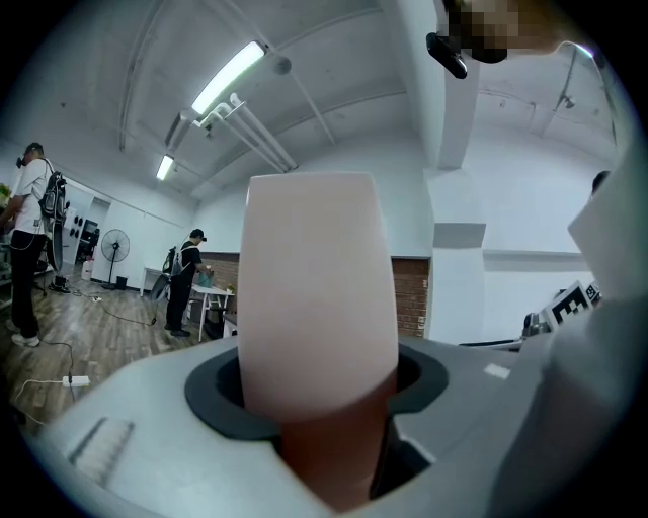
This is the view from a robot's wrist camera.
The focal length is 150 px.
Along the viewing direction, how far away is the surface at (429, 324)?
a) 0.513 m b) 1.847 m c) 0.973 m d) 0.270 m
c) 0.973 m
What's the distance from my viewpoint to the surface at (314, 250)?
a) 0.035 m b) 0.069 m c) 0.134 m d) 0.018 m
b) 0.069 m
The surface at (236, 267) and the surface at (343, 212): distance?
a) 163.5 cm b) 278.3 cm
b) 278.3 cm
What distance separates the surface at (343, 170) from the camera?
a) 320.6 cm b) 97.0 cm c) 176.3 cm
c) 176.3 cm
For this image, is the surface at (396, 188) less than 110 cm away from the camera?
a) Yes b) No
b) No
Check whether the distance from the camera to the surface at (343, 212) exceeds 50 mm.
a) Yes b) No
a) Yes
